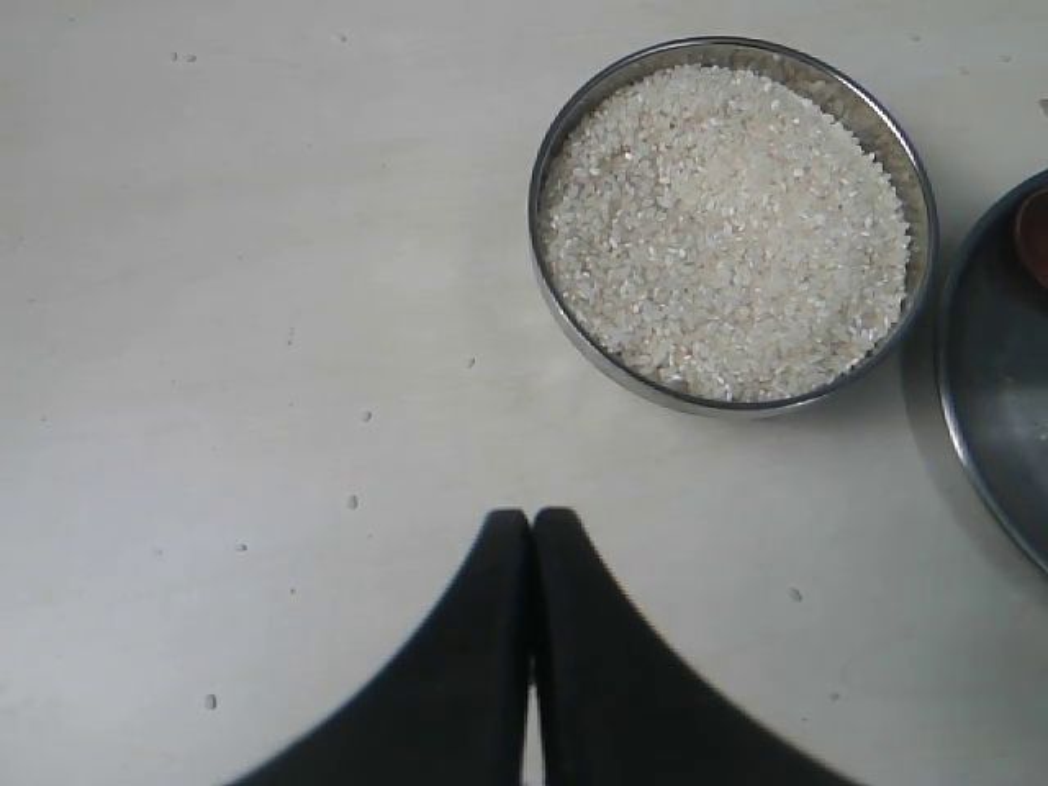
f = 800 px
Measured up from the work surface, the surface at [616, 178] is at 2.0 inches.
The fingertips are 7.4 inches off the work surface.
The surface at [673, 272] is 2.1 inches above the work surface.
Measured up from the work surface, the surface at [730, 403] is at 2.6 inches.
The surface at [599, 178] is 2.0 inches above the work surface.
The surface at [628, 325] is 2.5 inches above the work surface.
